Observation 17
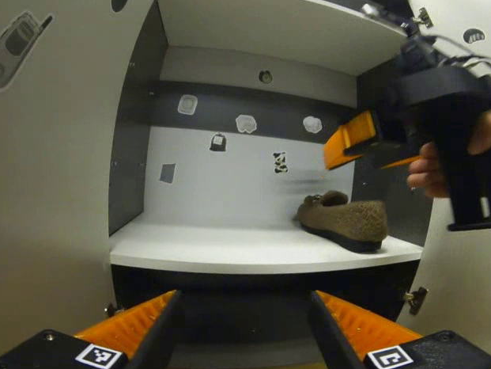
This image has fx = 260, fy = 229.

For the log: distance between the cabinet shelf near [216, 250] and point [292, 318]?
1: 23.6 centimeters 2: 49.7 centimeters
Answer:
1
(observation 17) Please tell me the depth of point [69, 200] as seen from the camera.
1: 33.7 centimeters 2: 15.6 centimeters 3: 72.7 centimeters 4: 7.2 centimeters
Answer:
2
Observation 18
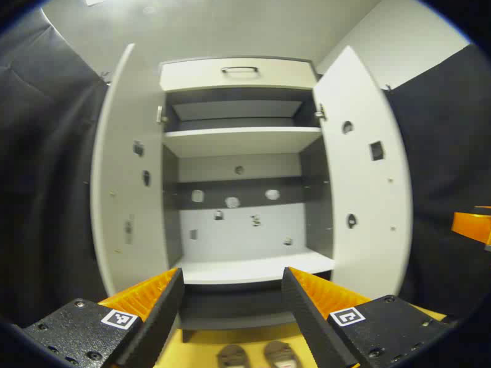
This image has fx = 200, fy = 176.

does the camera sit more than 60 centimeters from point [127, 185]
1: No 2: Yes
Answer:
1
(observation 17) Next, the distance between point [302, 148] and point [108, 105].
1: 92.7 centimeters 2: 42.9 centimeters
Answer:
2
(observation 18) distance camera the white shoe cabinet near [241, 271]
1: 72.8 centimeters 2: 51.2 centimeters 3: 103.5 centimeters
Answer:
2
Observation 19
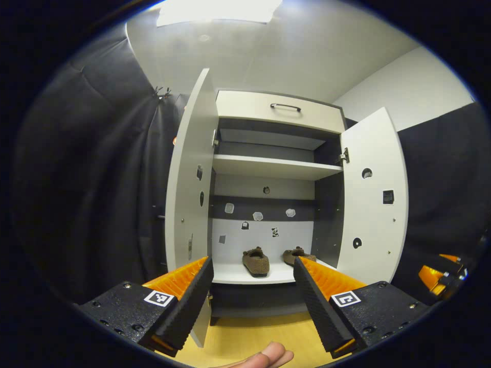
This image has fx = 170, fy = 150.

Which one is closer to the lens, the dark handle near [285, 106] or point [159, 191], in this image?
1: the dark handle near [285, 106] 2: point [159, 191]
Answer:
1
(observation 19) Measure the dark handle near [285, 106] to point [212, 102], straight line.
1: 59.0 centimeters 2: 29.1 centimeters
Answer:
2
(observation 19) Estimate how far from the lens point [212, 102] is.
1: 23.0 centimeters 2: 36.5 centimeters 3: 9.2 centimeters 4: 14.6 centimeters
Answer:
2
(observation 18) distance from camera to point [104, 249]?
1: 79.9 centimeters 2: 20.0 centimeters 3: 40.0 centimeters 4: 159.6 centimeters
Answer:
2
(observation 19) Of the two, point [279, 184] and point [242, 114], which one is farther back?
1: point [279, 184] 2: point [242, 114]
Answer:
1
